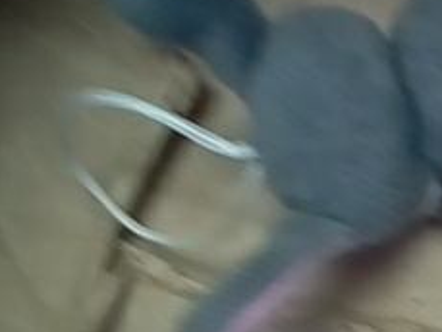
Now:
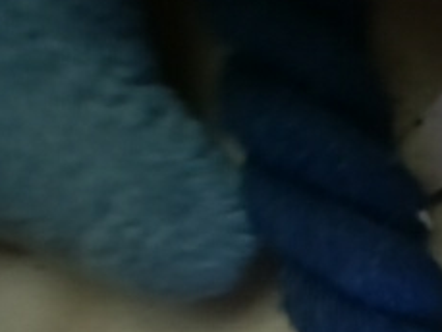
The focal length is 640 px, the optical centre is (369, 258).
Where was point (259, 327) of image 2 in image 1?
out of view
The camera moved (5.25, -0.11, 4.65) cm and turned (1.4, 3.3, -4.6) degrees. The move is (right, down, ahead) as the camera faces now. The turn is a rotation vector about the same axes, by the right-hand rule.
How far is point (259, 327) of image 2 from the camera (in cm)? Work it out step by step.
Match in image 1: out of view, so can't triangulate
Estimated depth ≈ 7.9 cm
